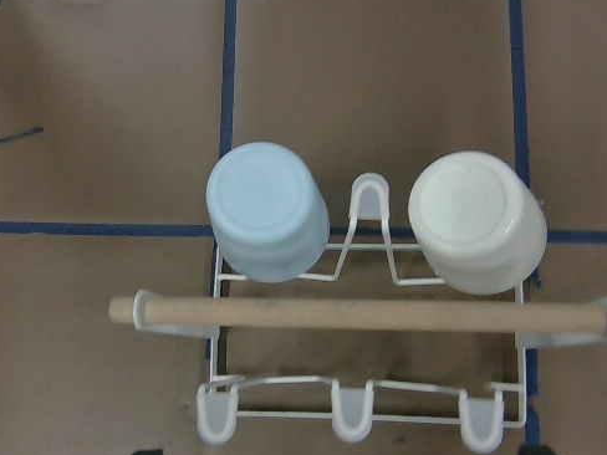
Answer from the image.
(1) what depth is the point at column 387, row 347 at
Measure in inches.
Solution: 17.1 inches
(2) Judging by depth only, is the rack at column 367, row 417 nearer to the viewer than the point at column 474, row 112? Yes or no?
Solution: yes
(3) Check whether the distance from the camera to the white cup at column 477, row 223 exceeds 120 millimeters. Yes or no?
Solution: yes
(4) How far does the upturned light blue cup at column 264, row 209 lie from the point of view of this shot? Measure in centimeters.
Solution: 30.4 centimeters
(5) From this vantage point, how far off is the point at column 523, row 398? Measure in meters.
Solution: 0.415 meters
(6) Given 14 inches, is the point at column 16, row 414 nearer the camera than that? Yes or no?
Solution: no
